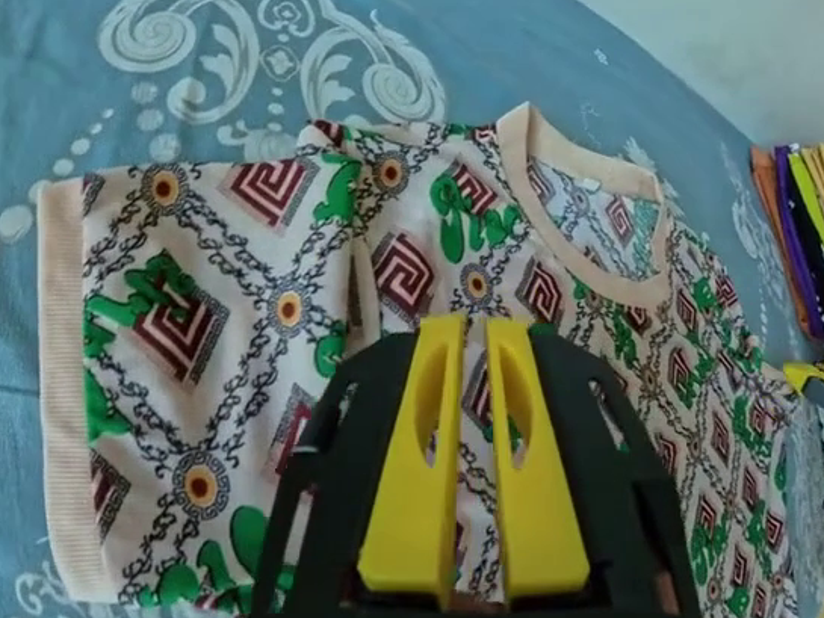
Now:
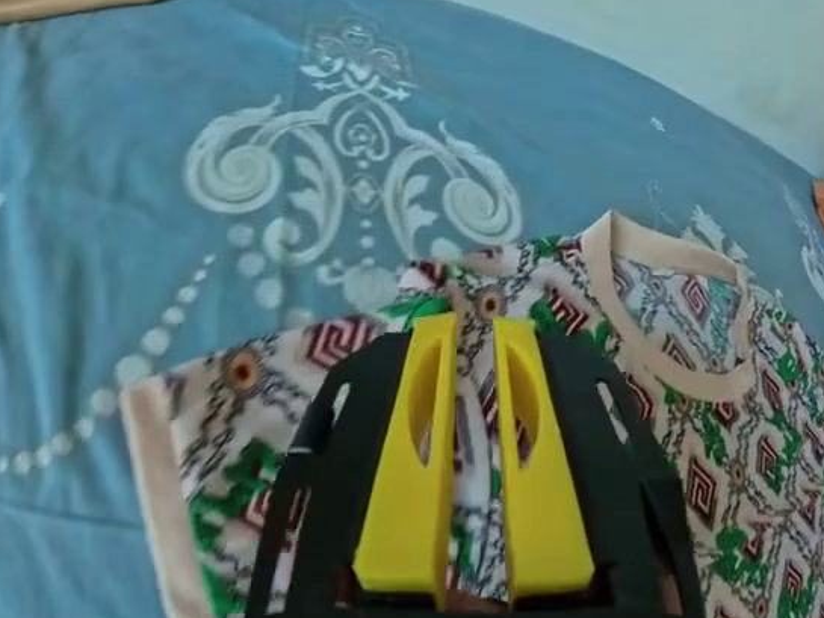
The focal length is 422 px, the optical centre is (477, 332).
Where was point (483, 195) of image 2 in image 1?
[406, 82]
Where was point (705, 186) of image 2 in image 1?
[640, 121]
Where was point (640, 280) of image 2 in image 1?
[563, 190]
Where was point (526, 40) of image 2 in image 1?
out of view
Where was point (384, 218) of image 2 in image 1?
[298, 88]
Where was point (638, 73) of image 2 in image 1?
[587, 9]
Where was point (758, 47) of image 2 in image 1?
[713, 4]
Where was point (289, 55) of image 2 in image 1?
out of view
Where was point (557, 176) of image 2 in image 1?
[486, 78]
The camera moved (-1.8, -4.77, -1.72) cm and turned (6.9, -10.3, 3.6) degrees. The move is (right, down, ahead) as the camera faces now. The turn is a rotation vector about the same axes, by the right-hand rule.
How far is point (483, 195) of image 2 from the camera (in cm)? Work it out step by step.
In image 1: (406, 82)
Lens distortion: too large to triangulate
Depth by eye ~ 36.9 cm
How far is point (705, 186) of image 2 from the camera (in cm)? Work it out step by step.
In image 1: (640, 121)
Lens distortion: too large to triangulate
Depth by eye ~ 56.2 cm
